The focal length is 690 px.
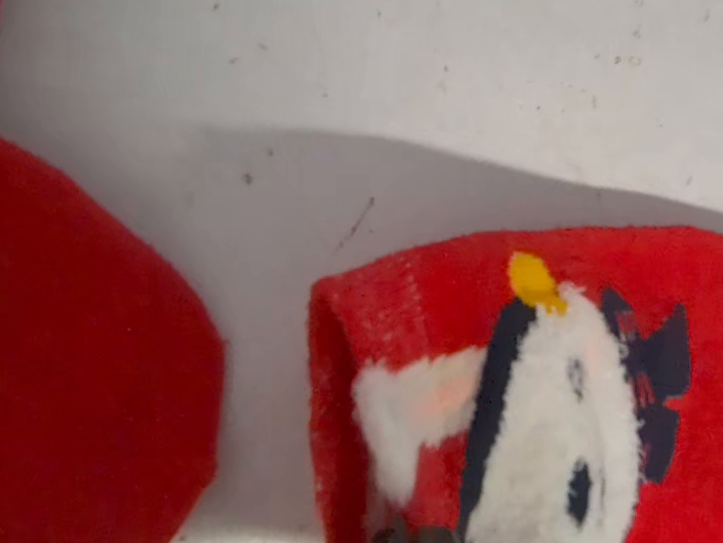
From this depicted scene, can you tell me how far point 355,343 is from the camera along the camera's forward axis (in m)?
0.11

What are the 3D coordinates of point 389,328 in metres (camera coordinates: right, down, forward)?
(0.005, 0.008, 0.107)

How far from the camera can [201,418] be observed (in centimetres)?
12.8

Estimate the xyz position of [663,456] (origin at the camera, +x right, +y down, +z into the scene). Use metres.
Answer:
(0.067, 0.037, 0.153)

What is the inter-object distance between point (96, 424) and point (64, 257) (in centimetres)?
2.5

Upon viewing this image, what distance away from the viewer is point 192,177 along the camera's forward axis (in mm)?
128

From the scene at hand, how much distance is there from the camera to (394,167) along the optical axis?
138 mm

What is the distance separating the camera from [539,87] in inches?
5.68

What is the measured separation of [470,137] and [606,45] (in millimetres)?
40

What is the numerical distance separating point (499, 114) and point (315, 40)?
42 mm

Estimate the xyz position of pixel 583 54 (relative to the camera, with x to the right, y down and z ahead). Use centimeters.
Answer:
(5.0, -4.6, 14.6)

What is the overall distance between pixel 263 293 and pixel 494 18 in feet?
0.23

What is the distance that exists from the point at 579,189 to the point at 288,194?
6.5cm

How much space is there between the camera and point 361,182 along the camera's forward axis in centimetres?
13.6

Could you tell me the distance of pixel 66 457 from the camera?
116 millimetres

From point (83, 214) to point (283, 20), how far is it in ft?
0.16

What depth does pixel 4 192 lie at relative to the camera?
109mm

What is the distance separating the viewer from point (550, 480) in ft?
0.36
